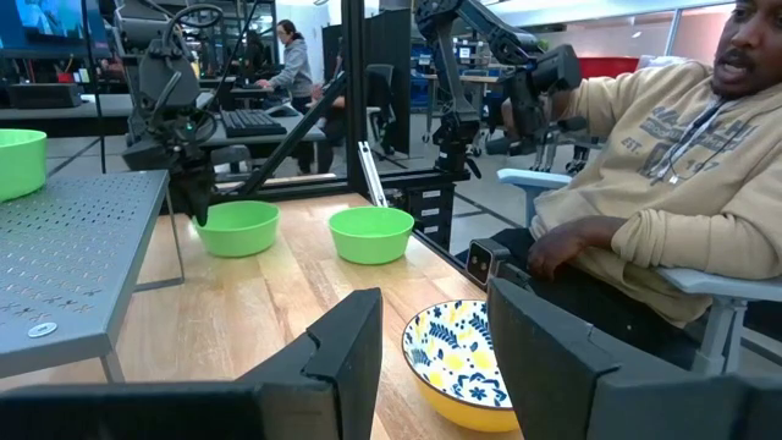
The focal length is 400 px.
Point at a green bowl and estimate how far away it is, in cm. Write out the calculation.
Location: (362, 242)
Edges: (332, 235), (409, 235)
Size in the image = 409 - 332 = 77 px
Physical size ≈ 10.1 cm
Distance = focal length * physical size / size in the image = 400 * 10.1 / 77 = 52.5 cm
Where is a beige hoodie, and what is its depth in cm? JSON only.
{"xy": [682, 176], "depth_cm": 55.6}
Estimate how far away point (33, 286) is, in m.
0.204
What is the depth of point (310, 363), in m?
0.063
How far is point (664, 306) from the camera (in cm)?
55.4
